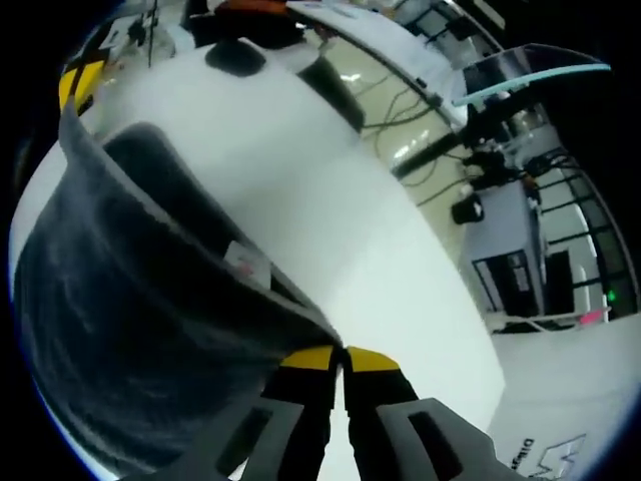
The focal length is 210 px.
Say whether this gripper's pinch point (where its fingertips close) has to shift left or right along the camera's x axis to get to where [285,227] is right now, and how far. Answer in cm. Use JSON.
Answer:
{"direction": "left", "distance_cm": 5.5}

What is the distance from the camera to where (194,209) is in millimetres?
145

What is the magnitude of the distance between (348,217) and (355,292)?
8.0cm

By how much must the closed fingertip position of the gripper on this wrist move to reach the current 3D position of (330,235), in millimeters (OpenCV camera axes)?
(-15, -69, 85)

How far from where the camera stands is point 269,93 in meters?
0.21

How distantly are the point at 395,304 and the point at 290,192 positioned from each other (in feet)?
0.56

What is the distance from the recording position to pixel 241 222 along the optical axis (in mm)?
172

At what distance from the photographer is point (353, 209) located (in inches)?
9.22

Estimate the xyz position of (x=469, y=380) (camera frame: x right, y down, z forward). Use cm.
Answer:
(28.2, 27.2, 31.3)

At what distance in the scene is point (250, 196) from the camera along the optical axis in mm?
180

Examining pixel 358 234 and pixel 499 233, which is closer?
pixel 358 234

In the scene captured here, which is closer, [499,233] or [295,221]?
[295,221]

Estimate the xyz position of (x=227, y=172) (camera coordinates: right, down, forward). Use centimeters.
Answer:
(-9.9, -7.2, 17.1)

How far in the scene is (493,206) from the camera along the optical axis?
181.4 centimetres

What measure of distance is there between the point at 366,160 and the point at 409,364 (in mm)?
274

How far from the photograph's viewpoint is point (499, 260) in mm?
1521

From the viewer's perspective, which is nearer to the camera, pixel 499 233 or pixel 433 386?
pixel 433 386

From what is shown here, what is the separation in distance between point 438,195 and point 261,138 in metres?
2.07

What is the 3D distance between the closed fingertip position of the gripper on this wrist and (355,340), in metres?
0.09

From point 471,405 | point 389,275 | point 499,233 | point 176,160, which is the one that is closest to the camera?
point 176,160

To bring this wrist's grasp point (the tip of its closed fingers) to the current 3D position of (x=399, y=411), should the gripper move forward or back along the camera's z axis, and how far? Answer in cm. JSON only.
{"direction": "back", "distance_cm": 7.5}

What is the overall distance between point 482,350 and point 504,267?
1.72 m

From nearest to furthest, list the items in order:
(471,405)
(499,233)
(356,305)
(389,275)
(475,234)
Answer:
(356,305) < (389,275) < (471,405) < (499,233) < (475,234)

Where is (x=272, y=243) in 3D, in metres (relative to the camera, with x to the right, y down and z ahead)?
(-0.054, -0.006, 0.182)

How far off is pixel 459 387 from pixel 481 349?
115 mm

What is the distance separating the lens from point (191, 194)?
0.15 meters

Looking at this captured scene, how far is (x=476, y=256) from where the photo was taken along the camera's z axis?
1.72 m
